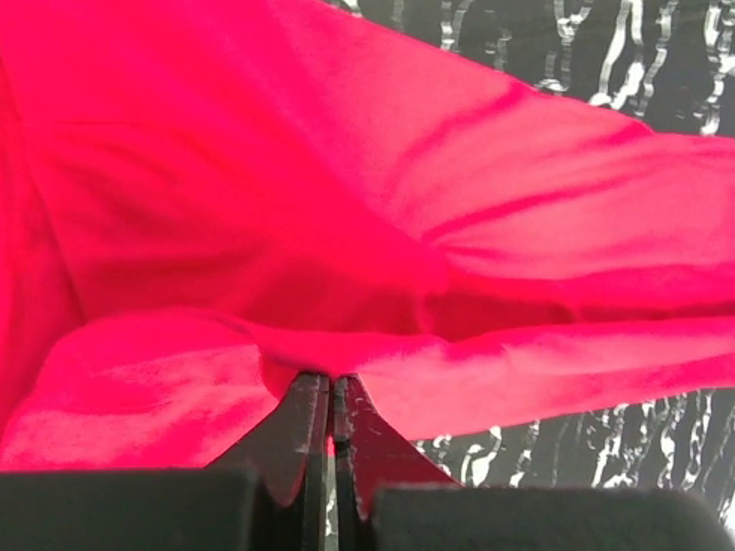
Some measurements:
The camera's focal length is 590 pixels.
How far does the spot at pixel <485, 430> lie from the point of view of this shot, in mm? 381 millimeters
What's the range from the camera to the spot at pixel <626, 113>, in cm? 38.6 centimeters
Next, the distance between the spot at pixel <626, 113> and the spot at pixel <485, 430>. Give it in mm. 224 millimeters
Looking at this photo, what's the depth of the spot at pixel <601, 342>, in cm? 38.4 centimeters
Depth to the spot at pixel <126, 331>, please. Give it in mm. 223 millimeters
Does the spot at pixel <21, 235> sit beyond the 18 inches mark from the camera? no
